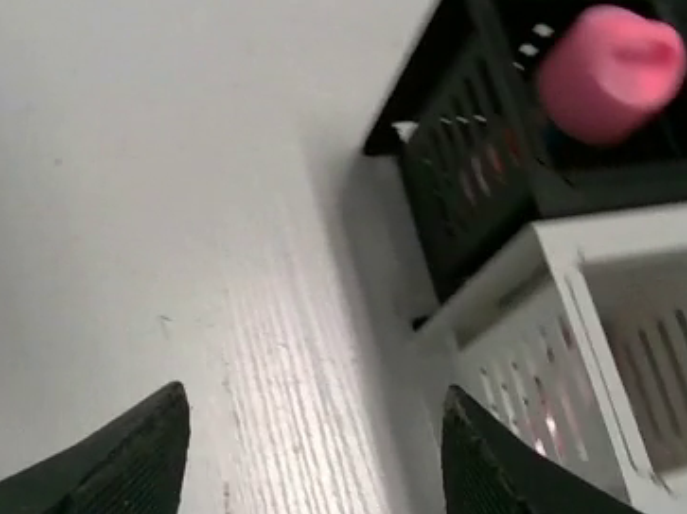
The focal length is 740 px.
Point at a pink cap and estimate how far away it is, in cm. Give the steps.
Location: (614, 72)
Edges: (565, 36), (657, 111)
Span in the image = √((657 − 565)² + (111 − 36)²) = 119 px
Physical span ≈ 4.3 cm
Distance from the camera = focal length × physical span ÷ span in the image = 740 × 4.3 ÷ 119 = 26.7 cm
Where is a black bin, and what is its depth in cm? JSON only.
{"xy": [462, 121], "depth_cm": 30.8}
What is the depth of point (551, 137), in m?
0.283
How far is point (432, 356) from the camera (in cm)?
36.5
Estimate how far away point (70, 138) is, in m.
0.357
